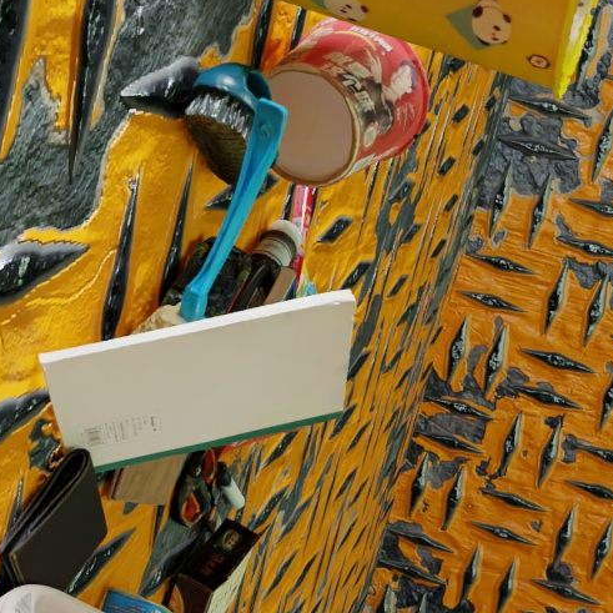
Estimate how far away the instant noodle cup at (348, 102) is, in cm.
98.9
